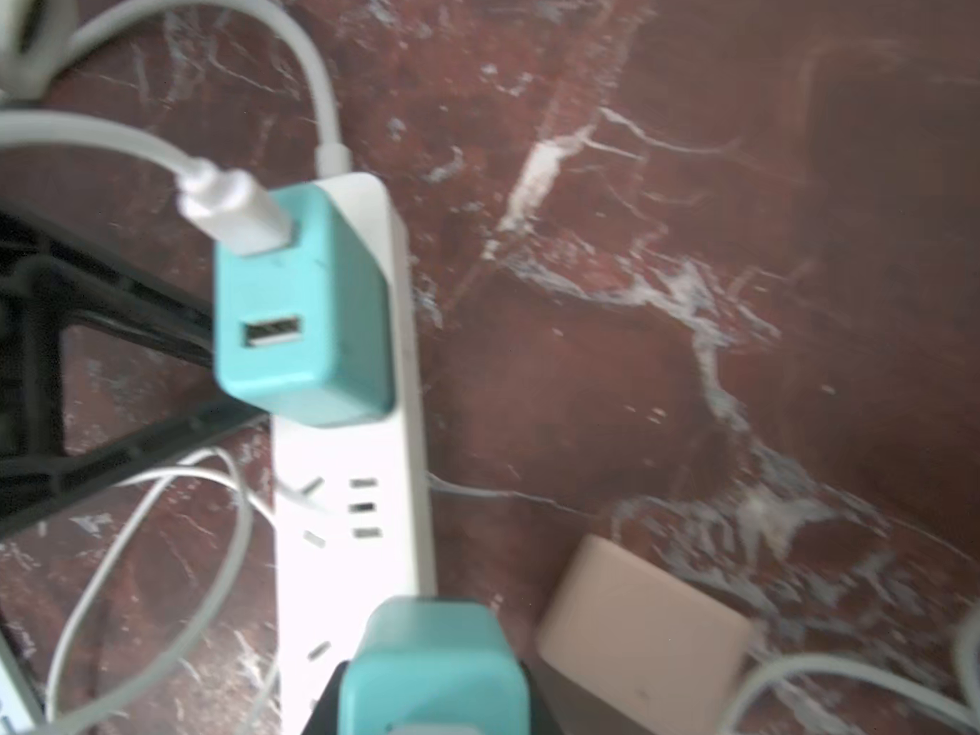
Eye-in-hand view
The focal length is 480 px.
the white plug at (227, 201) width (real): 1.3 centimetres
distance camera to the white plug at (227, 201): 8.3 centimetres
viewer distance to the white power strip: 13.3 centimetres
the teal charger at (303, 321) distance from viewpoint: 9.3 centimetres
